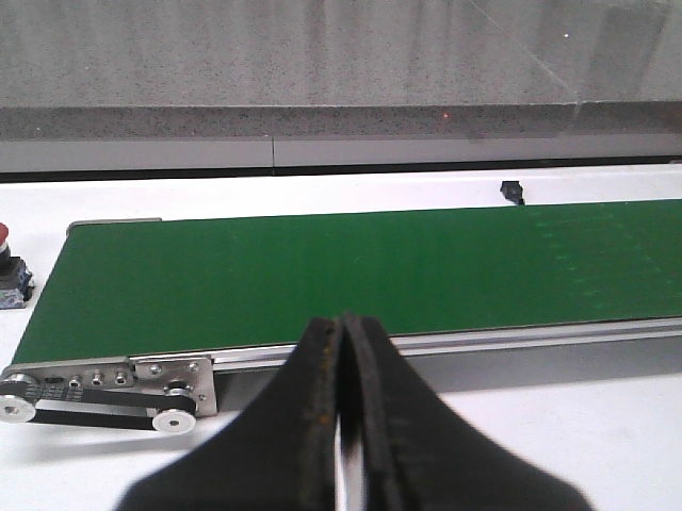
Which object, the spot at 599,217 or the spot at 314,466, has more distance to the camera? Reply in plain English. The spot at 599,217 lies farther out.
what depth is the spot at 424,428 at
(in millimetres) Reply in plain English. Looks like 73 mm.
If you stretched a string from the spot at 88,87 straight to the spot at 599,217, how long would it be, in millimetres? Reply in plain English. 572 mm or so.
